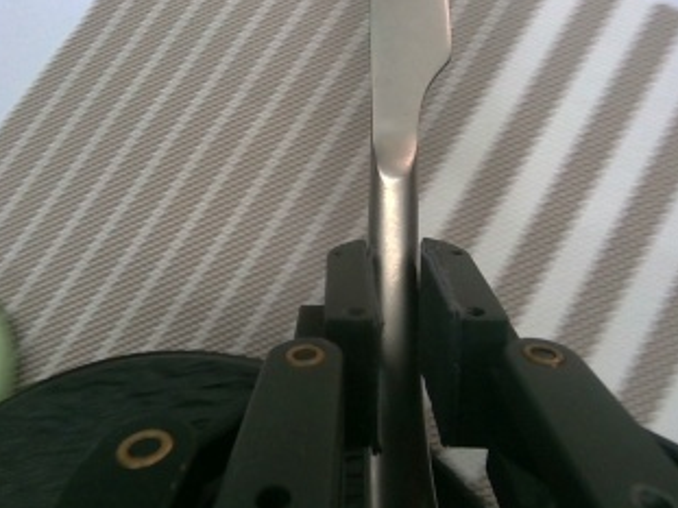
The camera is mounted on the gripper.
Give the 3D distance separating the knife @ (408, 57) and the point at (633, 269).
3.7 inches
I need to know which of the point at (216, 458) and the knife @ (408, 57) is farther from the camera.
the knife @ (408, 57)
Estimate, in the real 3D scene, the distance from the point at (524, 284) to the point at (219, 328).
3.8 inches
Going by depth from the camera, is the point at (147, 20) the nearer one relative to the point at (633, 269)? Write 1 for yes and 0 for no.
0
